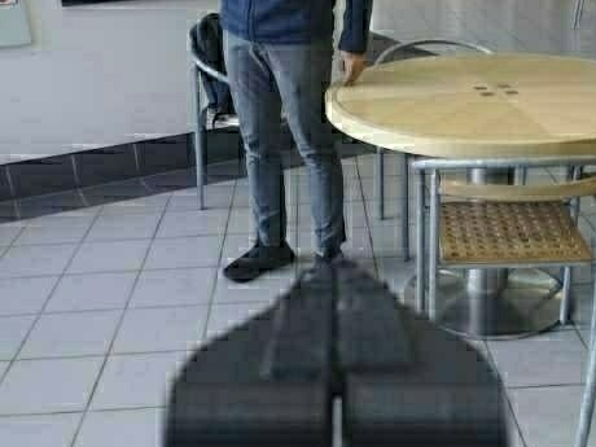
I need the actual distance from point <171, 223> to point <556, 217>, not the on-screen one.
Approximately 1.53m.

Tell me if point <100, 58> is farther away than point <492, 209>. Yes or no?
Yes.

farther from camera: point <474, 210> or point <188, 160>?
Point <188, 160>.

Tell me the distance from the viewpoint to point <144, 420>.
Approximately 2.07m.

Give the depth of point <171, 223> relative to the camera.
Approximately 3.14m.

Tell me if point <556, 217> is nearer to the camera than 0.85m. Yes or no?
No.

